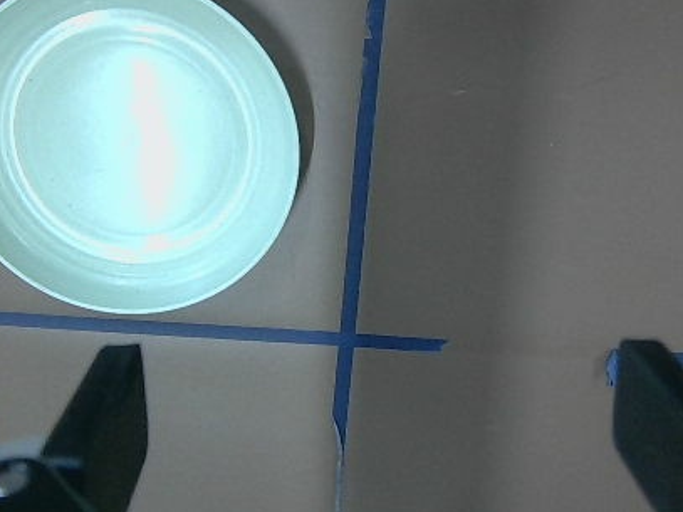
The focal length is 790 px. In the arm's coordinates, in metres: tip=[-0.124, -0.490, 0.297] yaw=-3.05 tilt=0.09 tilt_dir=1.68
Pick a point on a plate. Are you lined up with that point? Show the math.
Plate: at (119, 130)
Where the gripper would land: (352, 86)
Gap right in the picture ≈ -0.131 m
Gap up in the picture ≈ -0.021 m
Picture right, in the arm's axes = (cos(yaw), sin(yaw)) = (cos(-3.05), sin(-3.05)) = (-0.996, -0.091)
Picture up, in the arm's axes = (-sin(yaw), cos(yaw)) = (0.091, -0.996)
Move = gap right × picture right + gap up × picture up = -0.131 × (-0.996, -0.091) + (-0.021) × (0.091, -0.996) = (0.129, 0.033) m
New position = tip + move = (-0.124, -0.490) + (0.129, 0.033) = (0.005, -0.457) m
Distance to move = √(0.129² + 0.033²) = 0.133 m
Lined up (within 0.02 m)? 0.133 ≥ 0.02, so no
